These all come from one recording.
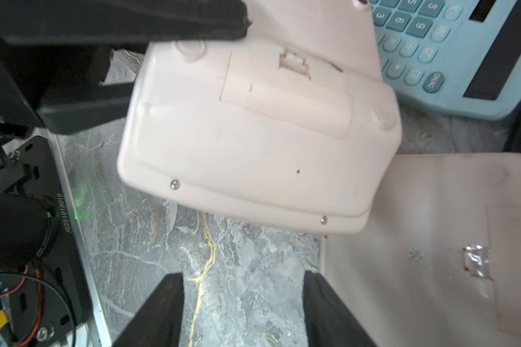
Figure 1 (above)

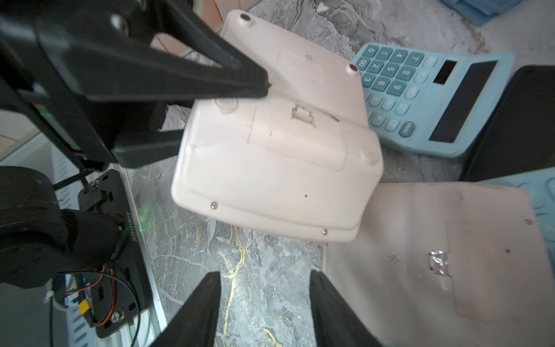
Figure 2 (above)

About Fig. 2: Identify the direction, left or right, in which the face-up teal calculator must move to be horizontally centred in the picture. Left
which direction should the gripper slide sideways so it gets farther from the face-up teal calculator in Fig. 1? Left
